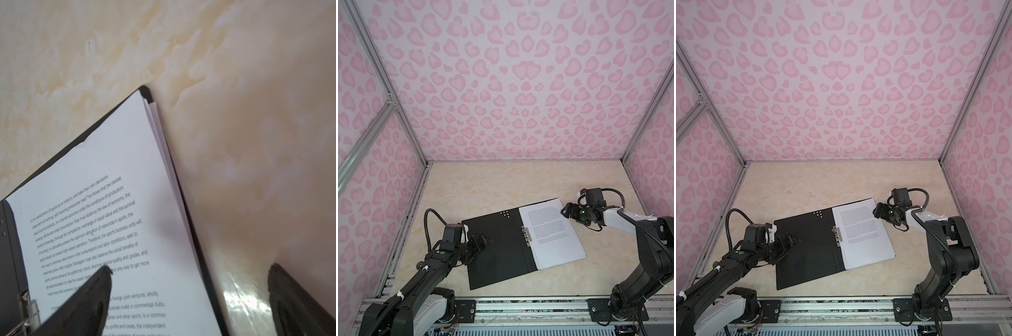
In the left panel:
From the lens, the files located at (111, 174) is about 15.4 centimeters away.
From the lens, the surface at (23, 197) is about 23.2 centimeters away.
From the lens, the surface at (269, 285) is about 8.7 centimeters away.
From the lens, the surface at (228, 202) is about 10.3 centimeters away.
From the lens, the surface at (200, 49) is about 11.0 centimeters away.
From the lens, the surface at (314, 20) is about 7.9 centimeters away.
